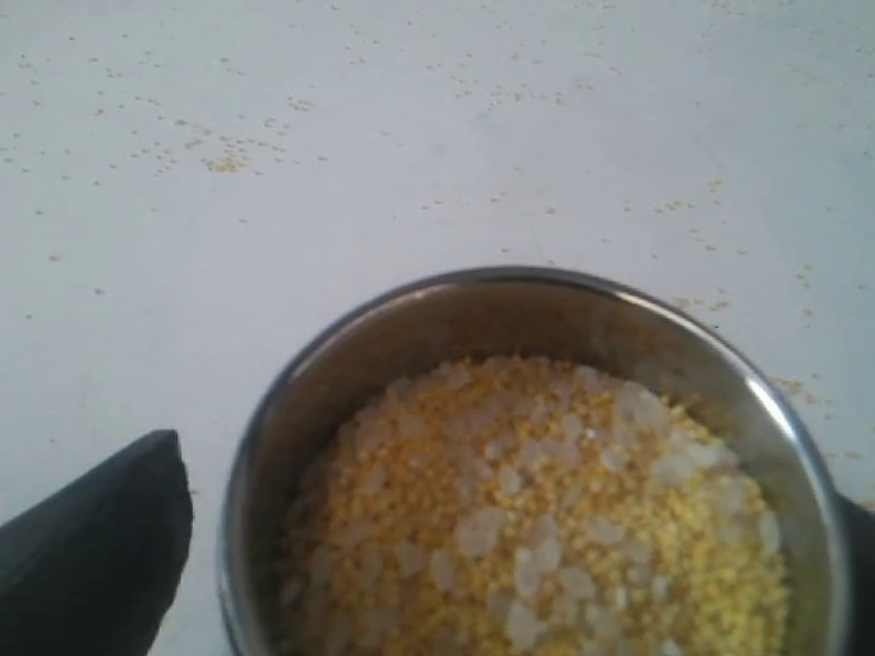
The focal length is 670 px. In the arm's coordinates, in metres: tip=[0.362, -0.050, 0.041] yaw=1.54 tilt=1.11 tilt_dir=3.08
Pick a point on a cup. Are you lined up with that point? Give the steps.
Cup: pixel (412, 308)
Going straight down, the gripper lands at: (445, 477)
Offset right in the image ≈ -0.007 m
Offset up in the image ≈ 0.004 m
Image right, in the arm's axes = (cos(yaw), sin(yaw)) = (cos(1.54), sin(1.54)) = (0.031, 1.000)
Image up, in the arm's axes = (-sin(yaw), cos(yaw)) = (-1.000, 0.031)
Move = offset right * image right + offset up * image up = -0.007 * (0.031, 1.000) + 0.004 * (-1.000, 0.031) = (-0.004, -0.007) m
Target = tip + move = (0.362, -0.050) + (-0.004, -0.007) = (0.358, -0.057) m
Length of the move = sqrt((-0.004)^2 + (-0.007)^2) = 0.008 m
Lined up (within 0.02 m)? 0.008 < 0.02, so yes
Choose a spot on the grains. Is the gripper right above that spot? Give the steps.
Grains: pixel (547, 520)
Going straight down, the gripper lands at: (445, 477)
Offset right in the image ≈ 0.010 m
Offset up in the image ≈ -0.023 m
Image right, in the arm's axes = (cos(yaw), sin(yaw)) = (cos(1.54), sin(1.54)) = (0.031, 1.000)
Image up, in the arm's axes = (-sin(yaw), cos(yaw)) = (-1.000, 0.031)
Move = offset right * image right + offset up * image up = 0.010 * (0.031, 1.000) + (-0.023) * (-1.000, 0.031) = (0.023, 0.009) m
Target = tip + move = (0.362, -0.050) + (0.023, 0.009) = (0.385, -0.041) m
Length of the move = sqrt(0.023^2 + 0.009^2) = 0.025 m
Lined up (within 0.02 m)? 0.025 >= 0.02, so no
